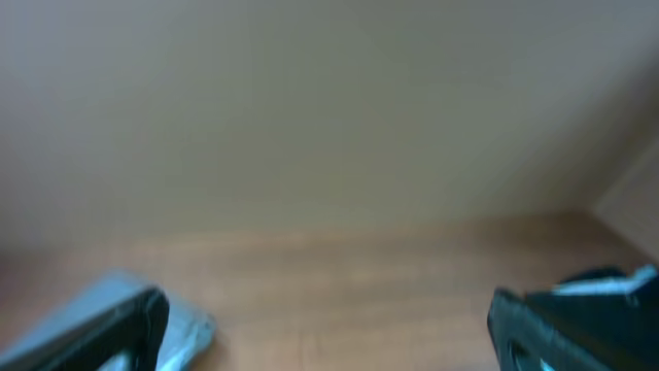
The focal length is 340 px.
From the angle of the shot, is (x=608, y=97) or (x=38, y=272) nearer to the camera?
(x=38, y=272)

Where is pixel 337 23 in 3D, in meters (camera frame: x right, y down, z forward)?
(0.012, -0.265, 0.541)

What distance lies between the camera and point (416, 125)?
0.704 m

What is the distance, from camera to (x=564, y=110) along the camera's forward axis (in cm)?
74.6

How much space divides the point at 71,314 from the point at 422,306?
0.622 m

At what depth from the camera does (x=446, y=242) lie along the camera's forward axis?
841 millimetres

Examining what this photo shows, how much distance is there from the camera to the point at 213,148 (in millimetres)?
660

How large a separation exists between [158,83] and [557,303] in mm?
880

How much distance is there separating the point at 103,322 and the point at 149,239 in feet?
2.623

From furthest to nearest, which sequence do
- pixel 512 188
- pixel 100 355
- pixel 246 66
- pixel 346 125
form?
pixel 512 188
pixel 346 125
pixel 246 66
pixel 100 355

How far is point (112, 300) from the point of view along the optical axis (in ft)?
1.791

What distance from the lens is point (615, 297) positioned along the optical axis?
27.77 inches

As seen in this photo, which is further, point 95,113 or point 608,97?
point 608,97

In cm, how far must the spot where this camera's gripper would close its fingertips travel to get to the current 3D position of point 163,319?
4.7

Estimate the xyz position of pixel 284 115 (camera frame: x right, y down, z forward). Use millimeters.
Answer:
(-86, -135, 639)

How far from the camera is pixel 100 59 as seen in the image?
0.520 meters

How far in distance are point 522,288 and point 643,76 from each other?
53.1cm

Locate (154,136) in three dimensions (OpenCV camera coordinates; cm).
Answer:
(-32.7, -9.3, 62.1)

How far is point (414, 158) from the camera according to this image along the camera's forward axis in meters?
0.763

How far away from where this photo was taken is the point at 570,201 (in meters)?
0.976

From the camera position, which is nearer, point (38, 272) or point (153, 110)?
point (153, 110)

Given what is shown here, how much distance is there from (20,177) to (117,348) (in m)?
0.770

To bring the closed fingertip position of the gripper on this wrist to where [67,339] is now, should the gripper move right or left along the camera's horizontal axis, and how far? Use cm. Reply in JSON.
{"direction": "left", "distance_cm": 5.0}

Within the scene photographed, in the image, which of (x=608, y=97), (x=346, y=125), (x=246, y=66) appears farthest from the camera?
(x=608, y=97)

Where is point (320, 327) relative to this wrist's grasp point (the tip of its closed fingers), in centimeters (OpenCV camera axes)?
(-1.6, 23.1, 53.3)

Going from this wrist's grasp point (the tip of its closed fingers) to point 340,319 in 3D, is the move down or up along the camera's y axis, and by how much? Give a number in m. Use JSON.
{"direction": "down", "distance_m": 0.224}

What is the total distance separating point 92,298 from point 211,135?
0.344 metres
